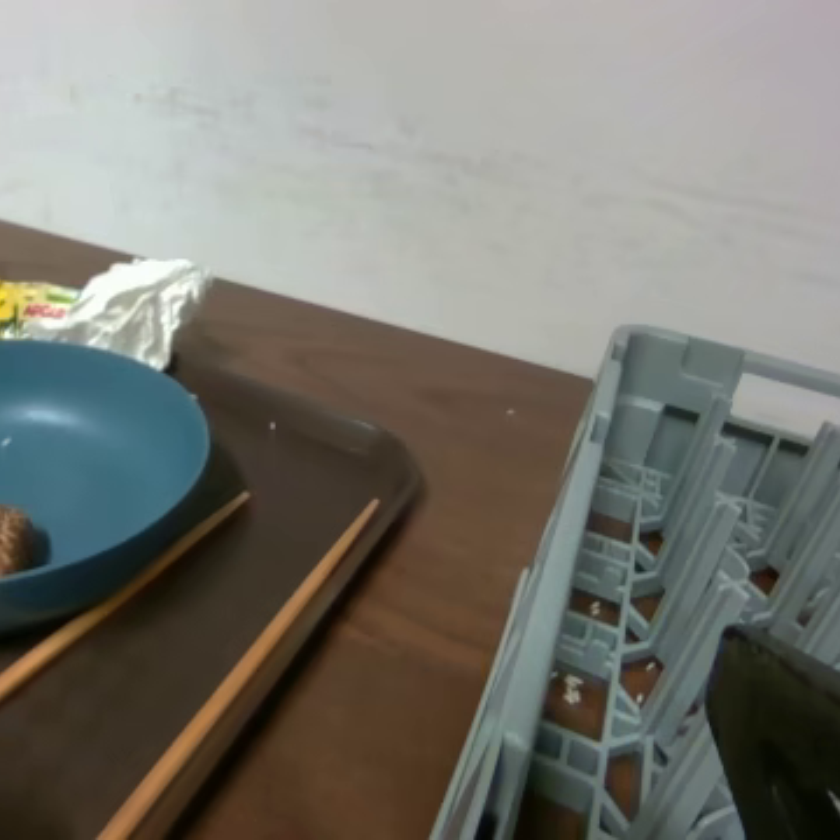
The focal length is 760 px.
depth of the dark brown serving tray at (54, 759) (cm): 26.1
the dark blue dish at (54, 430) L/R of the jaws: left
wrist frame vert delta from the tool axis to the dark brown serving tray (cm; count up as positive): -14.5
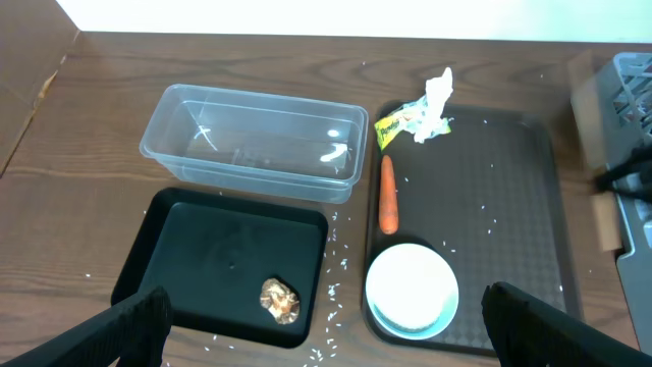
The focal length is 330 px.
depth of the white bowl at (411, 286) (cm): 45.8
the white bowl L/R of the jaws: right
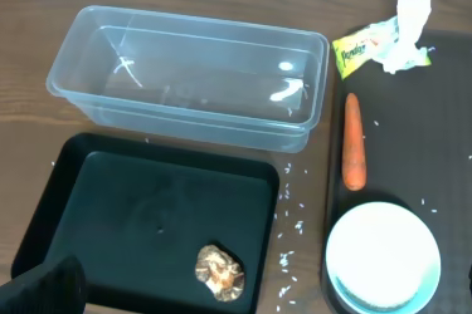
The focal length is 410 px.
depth of the white bowl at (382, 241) (cm): 46.1
the white bowl L/R of the jaws: right
